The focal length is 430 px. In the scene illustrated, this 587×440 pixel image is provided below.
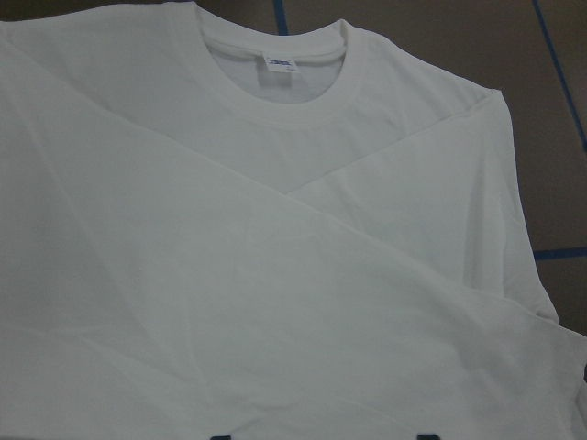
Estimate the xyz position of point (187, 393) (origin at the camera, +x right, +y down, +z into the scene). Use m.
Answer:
(-0.070, 0.113, 0.282)

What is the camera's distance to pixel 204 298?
0.305 metres

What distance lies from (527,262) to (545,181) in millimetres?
118

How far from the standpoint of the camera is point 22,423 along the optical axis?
0.244 metres

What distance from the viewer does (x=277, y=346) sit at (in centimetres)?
31.3

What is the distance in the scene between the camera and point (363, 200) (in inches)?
15.03

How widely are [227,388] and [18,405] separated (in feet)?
0.404

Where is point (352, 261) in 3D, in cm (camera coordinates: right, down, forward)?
(4.9, 3.3, 35.8)

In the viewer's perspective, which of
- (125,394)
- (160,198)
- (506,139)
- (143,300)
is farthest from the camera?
(506,139)

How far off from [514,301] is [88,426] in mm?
367

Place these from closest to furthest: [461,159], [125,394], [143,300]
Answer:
[125,394] → [143,300] → [461,159]

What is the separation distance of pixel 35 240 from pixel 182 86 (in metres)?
0.162

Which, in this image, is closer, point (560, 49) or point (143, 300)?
point (143, 300)

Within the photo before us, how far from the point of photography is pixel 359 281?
35.4 cm

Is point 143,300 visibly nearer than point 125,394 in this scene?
No

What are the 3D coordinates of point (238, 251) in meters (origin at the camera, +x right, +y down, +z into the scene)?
(-0.043, 0.022, 0.324)

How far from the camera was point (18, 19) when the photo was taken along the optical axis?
31.8 cm

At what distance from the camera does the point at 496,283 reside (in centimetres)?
40.0

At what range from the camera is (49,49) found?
31.8 cm

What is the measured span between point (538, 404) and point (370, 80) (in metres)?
0.343

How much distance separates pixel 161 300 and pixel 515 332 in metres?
0.314

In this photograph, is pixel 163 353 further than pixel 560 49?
No

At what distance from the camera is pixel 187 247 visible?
31.1 cm
